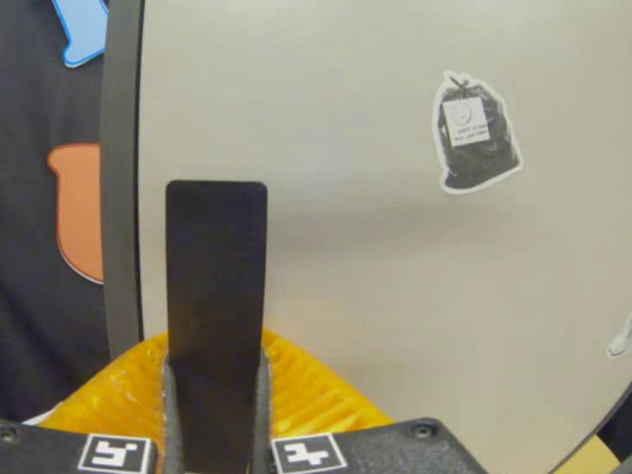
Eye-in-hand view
Question: Tell me how far into the scene the surface at (62, 319) sits, measured from the camera. Measure in millimetres.
Answer: approximately 676 mm

Question: Tell me how far into the scene the surface at (269, 103) sits, measured from the camera. Measure in millimetres.
Answer: approximately 126 mm

Question: Tell me how far into the scene the surface at (488, 109) sits, measured from the camera. Measure in millimetres.
Answer: approximately 135 mm

Question: Tell me how far into the scene the surface at (311, 46) sits, measured from the camera. Measure in millimetres.
Answer: approximately 123 mm

